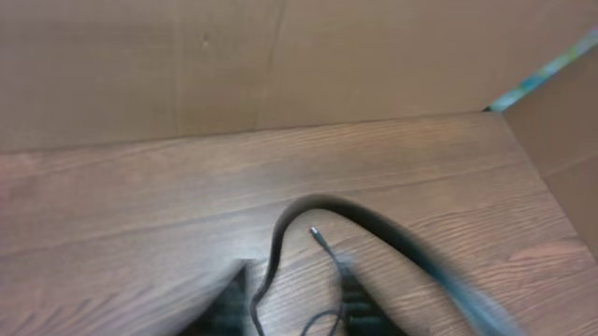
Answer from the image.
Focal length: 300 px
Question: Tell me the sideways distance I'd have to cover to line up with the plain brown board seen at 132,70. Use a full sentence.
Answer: In the left-right direction, the plain brown board seen at 132,70 is displaced from the claw by 23.3 centimetres to the left.

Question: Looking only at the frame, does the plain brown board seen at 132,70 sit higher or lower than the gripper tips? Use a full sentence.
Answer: In the frame, the plain brown board seen at 132,70 appears higher than the gripper tips.

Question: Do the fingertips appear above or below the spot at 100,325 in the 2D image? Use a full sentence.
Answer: The fingertips appear above the spot at 100,325 in the 2D image.

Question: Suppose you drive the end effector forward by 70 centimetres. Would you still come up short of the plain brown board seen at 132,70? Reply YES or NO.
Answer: NO

